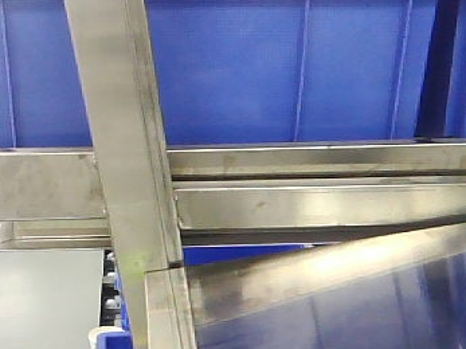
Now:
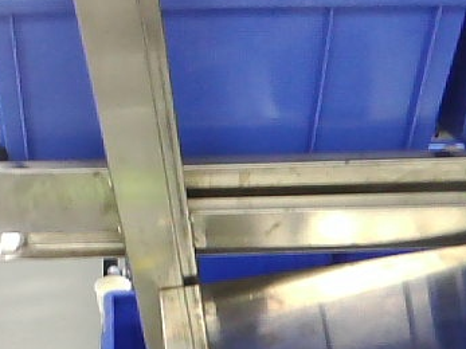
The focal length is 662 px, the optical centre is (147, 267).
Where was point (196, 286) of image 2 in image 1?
[182, 268]
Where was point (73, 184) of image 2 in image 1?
[58, 166]
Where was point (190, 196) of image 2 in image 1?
[174, 178]
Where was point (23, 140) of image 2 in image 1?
[11, 129]
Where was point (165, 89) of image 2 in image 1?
[148, 63]
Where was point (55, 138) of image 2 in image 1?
[44, 133]
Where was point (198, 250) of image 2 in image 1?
[183, 232]
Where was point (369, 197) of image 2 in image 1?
[354, 180]
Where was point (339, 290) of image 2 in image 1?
[325, 262]
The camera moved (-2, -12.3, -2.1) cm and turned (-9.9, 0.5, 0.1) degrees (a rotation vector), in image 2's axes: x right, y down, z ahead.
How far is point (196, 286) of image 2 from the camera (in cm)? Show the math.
Same point in image 1: (182, 268)
Lens distortion: small
Corrected for the turn = (182, 268) rotated by (9.9, -0.5, -0.1) degrees = (177, 152)
Parallax in y = 152 − 286 = -134 px
Pixels from centre = 152 − 267 = -115 px
Depth = (focal length × move down − pixels from centre × move ahead) ÷ parallax = (662 × (-12.3) − (-115) × (-2.1)) ÷ (-134) = (-8142.6 − 241.5) ÷ (-134) = -8384.1 ÷ (-134) = 62.6 cm
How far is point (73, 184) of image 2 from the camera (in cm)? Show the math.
Same point in image 1: (58, 166)
Lens distortion: small
Corrected for the turn = (58, 166) rotated by (9.9, -0.5, -0.1) degrees = (48, 45)
Parallax in y = 45 − 184 = -139 px
Pixels from centre = 45 − 267 = -222 px
Depth = (focal length × move down − pixels from centre × move ahead) ÷ parallax = (662 × (-12.3) − (-222) × (-2.1)) ÷ (-139) = (-8142.6 − 466.2) ÷ (-139) = -8608.8 ÷ (-139) = 61.9 cm
